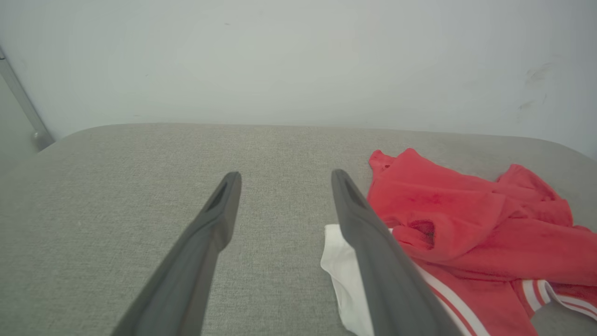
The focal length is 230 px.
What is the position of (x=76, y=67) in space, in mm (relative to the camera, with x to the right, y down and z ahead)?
(-544, -231, 536)

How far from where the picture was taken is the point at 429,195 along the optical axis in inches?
9.21

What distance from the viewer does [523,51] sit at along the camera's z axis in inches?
22.10

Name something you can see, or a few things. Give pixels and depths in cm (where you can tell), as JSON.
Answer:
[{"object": "garment", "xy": [466, 219], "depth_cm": 19.9}, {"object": "metal bar", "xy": [23, 107]}]

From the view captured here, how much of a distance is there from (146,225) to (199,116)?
1.475 feet

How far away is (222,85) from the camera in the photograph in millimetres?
579

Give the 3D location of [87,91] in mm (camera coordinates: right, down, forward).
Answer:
(-545, -181, 572)

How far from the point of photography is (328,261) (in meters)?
0.204

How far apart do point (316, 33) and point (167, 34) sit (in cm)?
34.0

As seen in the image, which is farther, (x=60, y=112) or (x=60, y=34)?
(x=60, y=112)

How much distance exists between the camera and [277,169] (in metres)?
0.321

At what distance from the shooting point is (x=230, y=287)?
0.190 meters

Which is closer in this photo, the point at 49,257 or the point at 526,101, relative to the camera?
the point at 49,257

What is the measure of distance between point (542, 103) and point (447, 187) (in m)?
0.693

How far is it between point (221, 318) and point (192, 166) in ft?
0.666

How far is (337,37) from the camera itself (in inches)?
20.73

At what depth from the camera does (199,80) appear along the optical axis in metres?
0.569

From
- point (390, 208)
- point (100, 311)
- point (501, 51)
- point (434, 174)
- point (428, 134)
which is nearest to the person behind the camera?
point (100, 311)
